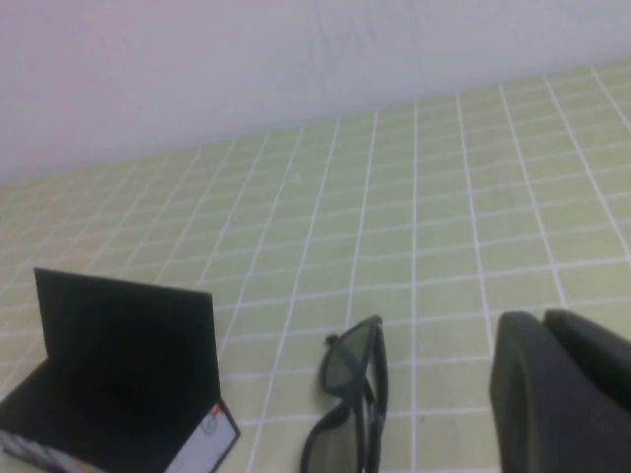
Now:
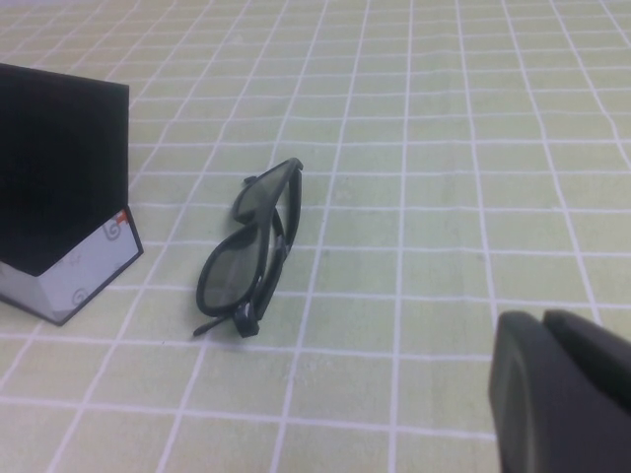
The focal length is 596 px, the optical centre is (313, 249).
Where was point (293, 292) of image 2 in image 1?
[396, 470]
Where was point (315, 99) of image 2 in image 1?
[380, 233]
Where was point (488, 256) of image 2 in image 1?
hidden
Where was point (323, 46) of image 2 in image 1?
[380, 172]
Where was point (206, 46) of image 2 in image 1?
[268, 188]
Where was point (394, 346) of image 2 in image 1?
out of view
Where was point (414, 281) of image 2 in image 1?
hidden
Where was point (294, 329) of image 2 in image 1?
out of view
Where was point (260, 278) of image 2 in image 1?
[361, 467]
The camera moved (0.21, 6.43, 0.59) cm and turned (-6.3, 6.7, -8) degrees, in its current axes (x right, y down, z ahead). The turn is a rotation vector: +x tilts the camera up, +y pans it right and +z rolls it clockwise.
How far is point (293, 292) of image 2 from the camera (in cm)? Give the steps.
Same point in image 1: (396, 470)
Lens distortion: small
Without the rotation = (396, 470) rotated by (6.3, -6.7, 8) degrees = (299, 401)
Shift in y = 401 − 292 = 109 px
Pixels from centre = 401 − 249 = 152 px
Depth = (focal length × move down − pixels from centre × move ahead) / shift = (596 × 6.43 − 152 × 0.59) / 109 = (3832.28 − 89.68) / 109 = 3742.6 / 109 = 34.3 cm
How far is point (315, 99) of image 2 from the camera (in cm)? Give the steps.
Same point in image 1: (380, 233)
Lens distortion: small
Without the rotation = (380, 233) rotated by (6.3, -6.7, 8) degrees = (317, 172)
Shift in y = 172 − 99 = 73 px
Pixels from centre = 172 − 249 = -77 px
Depth = (focal length × move down − pixels from centre × move ahead) / shift = (596 × 6.43 − (-77) × 0.59) / 73 = (3832.28 − (-45.43)) / 73 = 3877.71 / 73 = 53.1 cm
